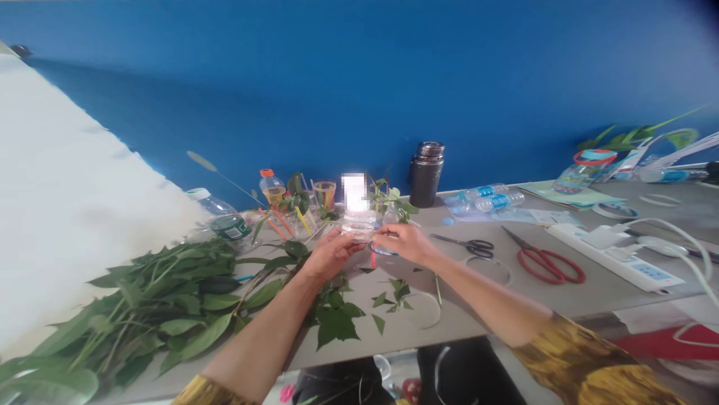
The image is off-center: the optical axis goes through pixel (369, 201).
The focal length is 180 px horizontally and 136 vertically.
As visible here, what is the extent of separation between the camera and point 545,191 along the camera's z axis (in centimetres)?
65.0

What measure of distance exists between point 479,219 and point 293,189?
0.531 meters

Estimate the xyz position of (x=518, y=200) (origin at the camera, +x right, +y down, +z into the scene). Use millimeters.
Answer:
(458, -3, 547)

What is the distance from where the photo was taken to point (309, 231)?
0.473 m

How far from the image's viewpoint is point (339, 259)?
1.144 ft

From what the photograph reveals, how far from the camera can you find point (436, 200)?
2.105 ft

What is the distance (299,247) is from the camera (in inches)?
17.60

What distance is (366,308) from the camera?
1.039 feet

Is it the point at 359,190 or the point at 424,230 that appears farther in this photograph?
the point at 359,190

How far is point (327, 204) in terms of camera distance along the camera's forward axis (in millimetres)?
561

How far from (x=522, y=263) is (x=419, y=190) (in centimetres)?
33.9

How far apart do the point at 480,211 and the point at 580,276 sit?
27.1 cm

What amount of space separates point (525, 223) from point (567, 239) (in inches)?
3.74

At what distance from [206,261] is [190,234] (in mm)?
158

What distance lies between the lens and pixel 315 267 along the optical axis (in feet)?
0.969

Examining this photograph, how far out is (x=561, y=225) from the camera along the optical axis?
1.483ft

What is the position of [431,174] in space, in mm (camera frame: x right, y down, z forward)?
(176, -101, 507)

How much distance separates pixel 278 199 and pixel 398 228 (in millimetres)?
383

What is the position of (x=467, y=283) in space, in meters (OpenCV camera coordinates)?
(0.149, 0.167, 0.270)
